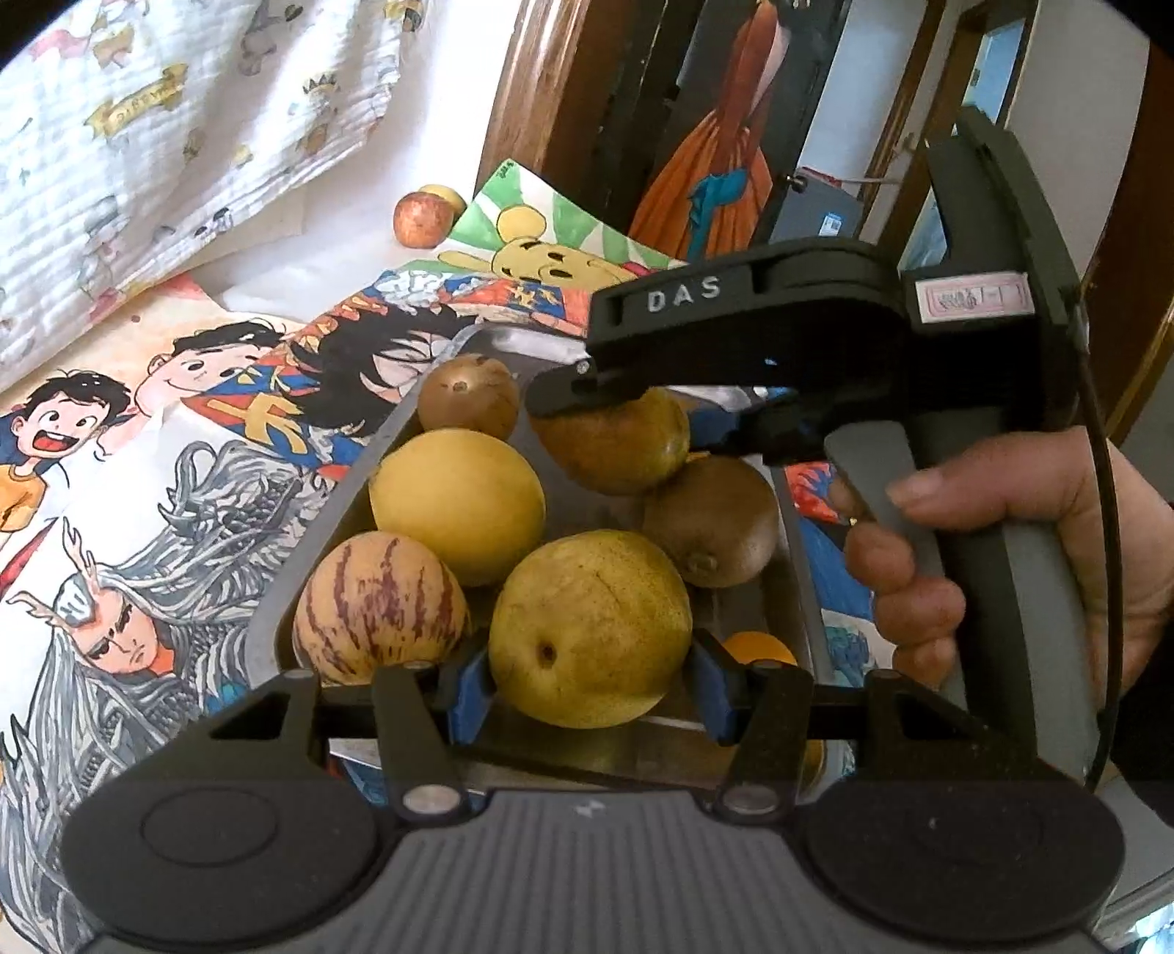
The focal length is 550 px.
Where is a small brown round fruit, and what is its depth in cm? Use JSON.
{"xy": [469, 396], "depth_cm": 24.0}
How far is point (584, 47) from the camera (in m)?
0.459
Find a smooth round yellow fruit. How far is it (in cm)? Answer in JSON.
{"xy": [456, 505], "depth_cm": 17.2}
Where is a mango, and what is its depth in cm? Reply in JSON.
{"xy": [616, 439], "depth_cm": 20.1}
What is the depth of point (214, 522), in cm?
18.2
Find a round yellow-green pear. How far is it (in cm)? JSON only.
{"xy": [591, 627], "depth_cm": 11.8}
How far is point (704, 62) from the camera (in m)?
0.691
